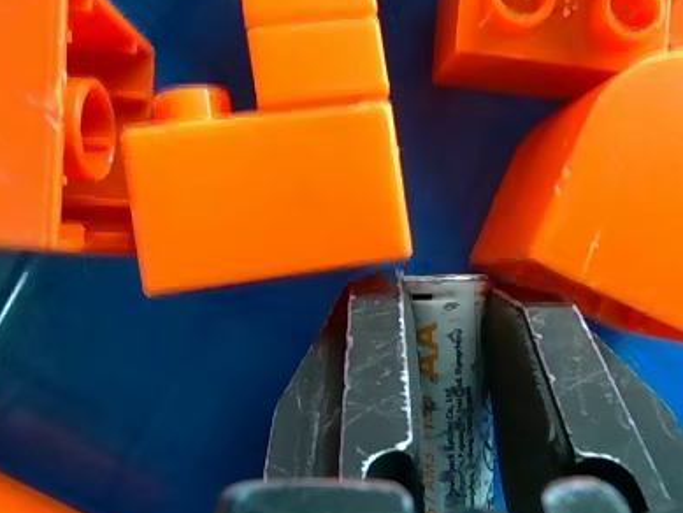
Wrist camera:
Query: Taking 20 centimetres as the threshold, is the silver AA battery at <443, 378> beyond it from the camera? Answer in JSON.
Result: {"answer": false}
Query: Taking 7 centimetres as the threshold, is the spot at <664, 380> beyond it from the camera? Answer in JSON.
Result: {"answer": true}
Query: Taking 4 centimetres as the threshold, is the spot at <645, 76> beyond it from the camera? Answer in JSON.
Result: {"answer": true}
Query: Taking 4 centimetres as the threshold, is the spot at <172, 248> beyond it from the camera? Answer in JSON.
Result: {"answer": true}
Query: Taking 28 centimetres as the threshold, is the spot at <116, 429> beyond it from the camera? Answer in JSON.
Result: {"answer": false}
Query: Taking 10 centimetres as the threshold, is the spot at <562, 369> beyond it from the camera? Answer in JSON.
Result: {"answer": false}
Query: For the spot at <438, 202> and the spot at <664, 262>, whose distance to the camera is larger? Answer in JSON.
Result: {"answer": "spot at <438, 202>"}
